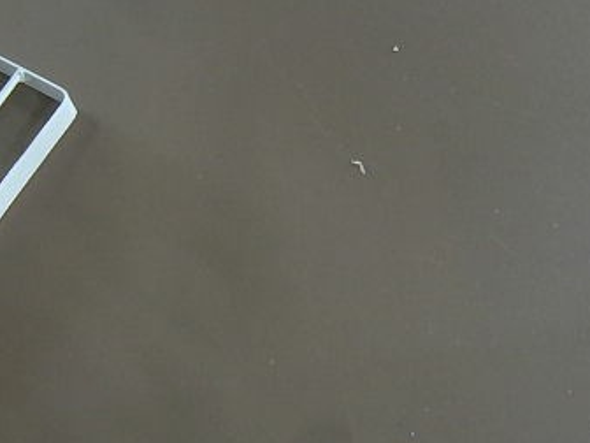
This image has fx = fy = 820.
pixel (585,167) depth: 0.360 m
pixel (576,146) observed depth: 0.364 m
direct distance pixel (208,57)–pixel (357,174): 0.090 m
deeper of pixel (208,57) and pixel (315,352): pixel (208,57)
distance camera to pixel (276,436): 0.319 m
camera depth of pixel (46,69): 0.381 m
depth of pixel (357,174): 0.360 m
